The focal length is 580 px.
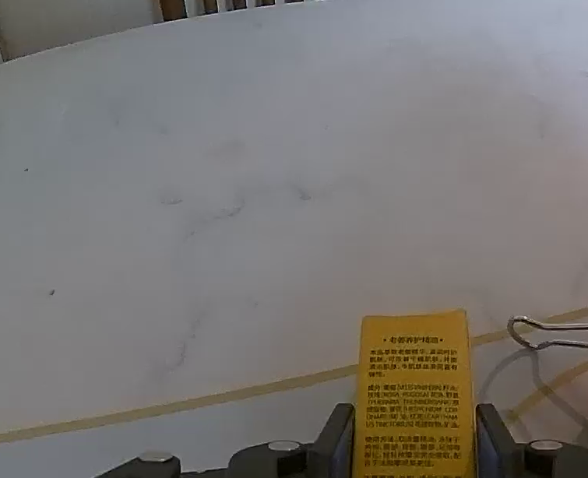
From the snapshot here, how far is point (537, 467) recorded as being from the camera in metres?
0.095

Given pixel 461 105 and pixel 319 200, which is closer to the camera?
pixel 319 200

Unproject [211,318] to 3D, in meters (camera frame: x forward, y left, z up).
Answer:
(0.213, 0.031, -0.029)

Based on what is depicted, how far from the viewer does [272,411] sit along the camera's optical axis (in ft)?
0.600

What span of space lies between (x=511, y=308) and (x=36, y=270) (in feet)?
0.651

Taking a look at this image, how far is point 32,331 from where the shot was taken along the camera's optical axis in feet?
0.714

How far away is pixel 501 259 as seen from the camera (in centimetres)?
21.8

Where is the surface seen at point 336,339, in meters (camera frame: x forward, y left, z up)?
(0.200, -0.014, -0.035)

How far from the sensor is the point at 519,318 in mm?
198

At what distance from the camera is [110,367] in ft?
0.662

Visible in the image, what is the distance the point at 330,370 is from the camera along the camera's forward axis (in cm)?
19.2

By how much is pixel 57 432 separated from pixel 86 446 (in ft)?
0.045

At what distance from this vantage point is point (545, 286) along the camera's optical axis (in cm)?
20.6

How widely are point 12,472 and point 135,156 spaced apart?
16.7 centimetres

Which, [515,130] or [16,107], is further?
[16,107]

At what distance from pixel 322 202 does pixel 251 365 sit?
0.275 ft

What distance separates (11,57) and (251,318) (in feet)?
3.362

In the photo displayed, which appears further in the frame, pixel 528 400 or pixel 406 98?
pixel 406 98

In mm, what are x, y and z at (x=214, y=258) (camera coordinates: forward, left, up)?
(234, 32, -8)

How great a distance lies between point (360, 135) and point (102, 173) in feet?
0.429

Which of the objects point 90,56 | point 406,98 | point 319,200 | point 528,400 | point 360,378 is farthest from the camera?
point 90,56

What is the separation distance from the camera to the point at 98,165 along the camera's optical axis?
0.289m

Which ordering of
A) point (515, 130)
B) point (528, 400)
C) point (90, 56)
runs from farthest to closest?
1. point (90, 56)
2. point (515, 130)
3. point (528, 400)
